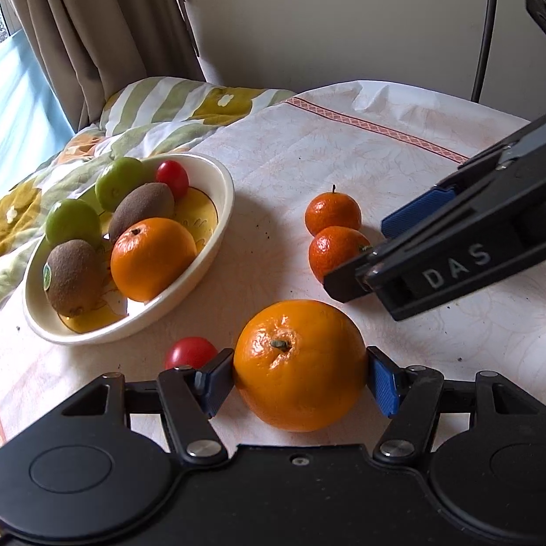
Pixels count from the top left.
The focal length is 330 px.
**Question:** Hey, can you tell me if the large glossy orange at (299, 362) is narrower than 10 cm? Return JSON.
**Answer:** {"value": true}

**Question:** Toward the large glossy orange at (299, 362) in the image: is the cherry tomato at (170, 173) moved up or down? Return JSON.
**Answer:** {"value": "down"}

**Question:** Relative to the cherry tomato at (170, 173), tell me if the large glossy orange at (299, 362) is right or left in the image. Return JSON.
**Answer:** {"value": "right"}

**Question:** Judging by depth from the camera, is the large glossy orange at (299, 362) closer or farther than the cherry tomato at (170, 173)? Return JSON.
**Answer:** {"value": "closer"}

